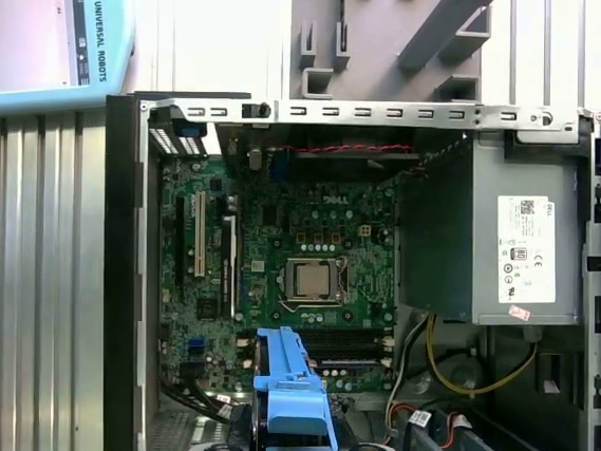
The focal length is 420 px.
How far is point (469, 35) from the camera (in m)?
0.415
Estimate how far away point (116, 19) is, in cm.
40.9
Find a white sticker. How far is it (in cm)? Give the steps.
Pixel: (527, 240)
Opposite edges: (526, 196), (526, 302)
Apparent size = 302 - 196 = 106 px
True size ≈ 7.7 cm
Distance = focal length · true size / apparent size = 420 · 7.7 / 106 = 30.5 cm
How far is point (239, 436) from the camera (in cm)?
12.4
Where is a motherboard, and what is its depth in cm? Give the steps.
Pixel: (264, 252)
Opposite edges: (160, 274), (394, 277)
Apparent size = √((394 - 160)² + (277 - 274)²) = 234 px
True size ≈ 24.4 cm
Distance = focal length · true size / apparent size = 420 · 24.4 / 234 = 43.8 cm
